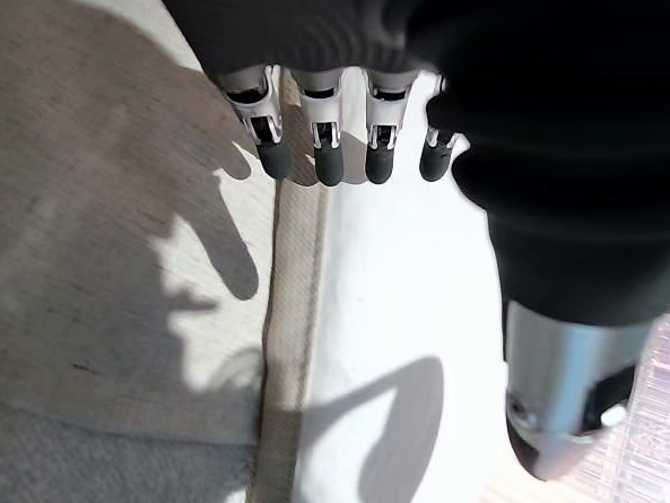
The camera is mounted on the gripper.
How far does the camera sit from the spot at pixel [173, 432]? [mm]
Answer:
192 mm
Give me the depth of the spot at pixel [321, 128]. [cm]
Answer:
15.5 cm
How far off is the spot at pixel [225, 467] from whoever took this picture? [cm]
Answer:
21.1 cm
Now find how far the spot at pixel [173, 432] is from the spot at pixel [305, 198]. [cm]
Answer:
15.2 cm
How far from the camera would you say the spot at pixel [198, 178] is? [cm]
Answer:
20.8 cm
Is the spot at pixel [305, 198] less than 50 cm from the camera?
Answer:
yes
